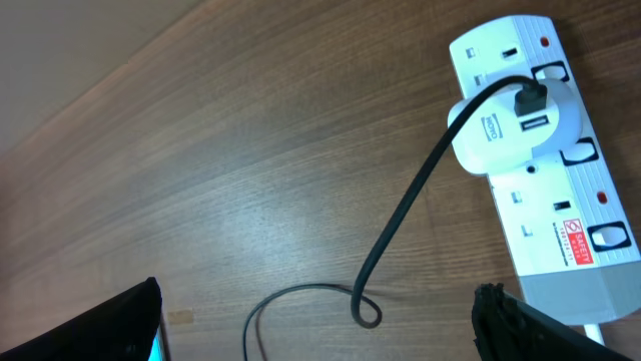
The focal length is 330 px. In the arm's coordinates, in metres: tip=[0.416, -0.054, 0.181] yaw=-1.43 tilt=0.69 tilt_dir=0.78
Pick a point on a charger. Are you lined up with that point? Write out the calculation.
Charger: at (522, 126)
Where the gripper would land if lowered straight down: (423, 244)
Error right in the image ≈ 0.068 m
Error up in the image ≈ 0.076 m
Image right, in the arm's axes = (cos(yaw), sin(yaw)) = (cos(-1.43), sin(-1.43)) = (0.140, -0.990)
Image up, in the arm's axes = (-sin(yaw), cos(yaw)) = (0.990, 0.140)
Move = error right · image right + error up · image up = 0.068 · (0.140, -0.990) + 0.076 · (0.990, 0.140) = (0.085, -0.057) m
New position = tip + move = (0.416, -0.054) + (0.085, -0.057) = (0.501, -0.111) m
Distance to move = √(0.085² + (-0.057)²) = 0.102 m
Lined up (within 0.02 m)? 0.102 ≥ 0.02, so no
